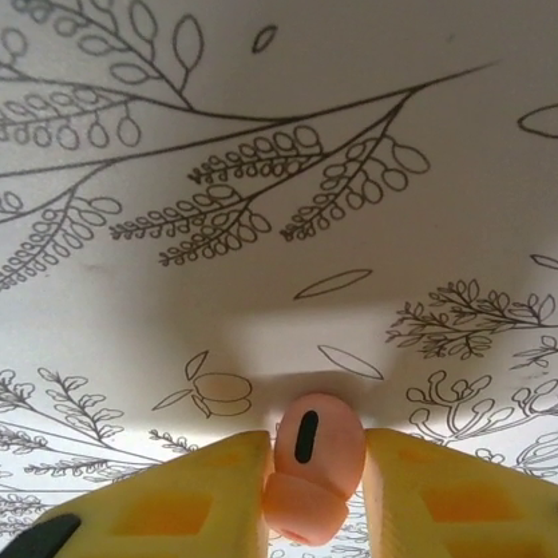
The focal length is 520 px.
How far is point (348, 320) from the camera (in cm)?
7.5
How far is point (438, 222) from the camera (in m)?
0.063
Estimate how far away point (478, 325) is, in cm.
7.7
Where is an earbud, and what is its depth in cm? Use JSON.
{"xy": [321, 444], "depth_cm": 8.1}
